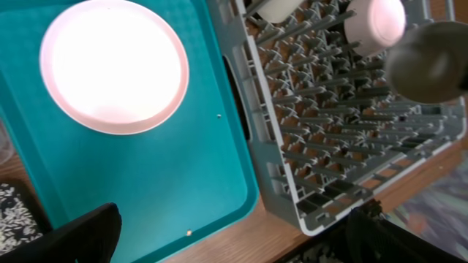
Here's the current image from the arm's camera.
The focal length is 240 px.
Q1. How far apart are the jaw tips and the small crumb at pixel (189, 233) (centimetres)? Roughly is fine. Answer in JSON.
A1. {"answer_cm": 34}

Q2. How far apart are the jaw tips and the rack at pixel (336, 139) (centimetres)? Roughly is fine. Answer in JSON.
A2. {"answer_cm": 43}

